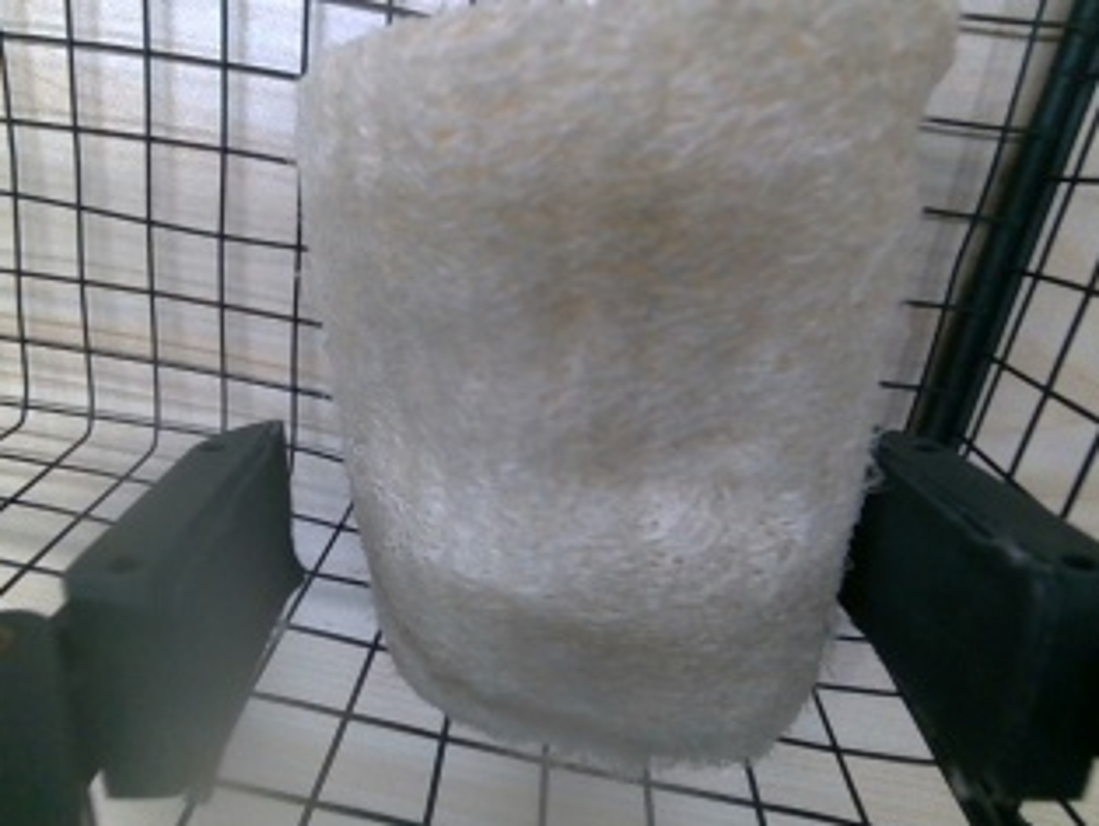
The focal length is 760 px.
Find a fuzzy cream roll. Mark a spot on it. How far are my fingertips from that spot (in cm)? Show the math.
Where the fingertips would meet: pixel (552, 463), depth ≈ 11.2 cm
Fuzzy cream roll: pixel (610, 176), depth ≈ 4.7 cm
Ahead = object depth - fingertip depth = 4.7 - 11.2 = -6.5 cm
Right of the fingertips ≈ -0.2 cm
Down from the fingertips ≈ -2.1 cm
Total distance = sqrt(ahead^2 + right^2 + down^2) = sqrt((-6.5)^2 + (-0.2)^2 + (-2.1)^2) = 6.8 cm
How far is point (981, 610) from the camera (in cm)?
6.7
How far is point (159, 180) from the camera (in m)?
0.13
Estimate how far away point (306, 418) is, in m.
0.14
